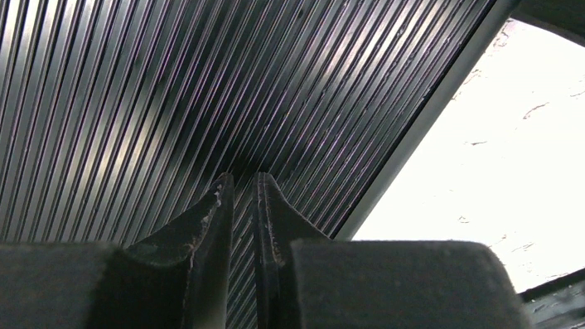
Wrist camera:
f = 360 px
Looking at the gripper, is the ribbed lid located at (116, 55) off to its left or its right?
Left
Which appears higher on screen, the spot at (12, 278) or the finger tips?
The finger tips
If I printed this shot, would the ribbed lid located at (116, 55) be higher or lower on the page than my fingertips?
Higher
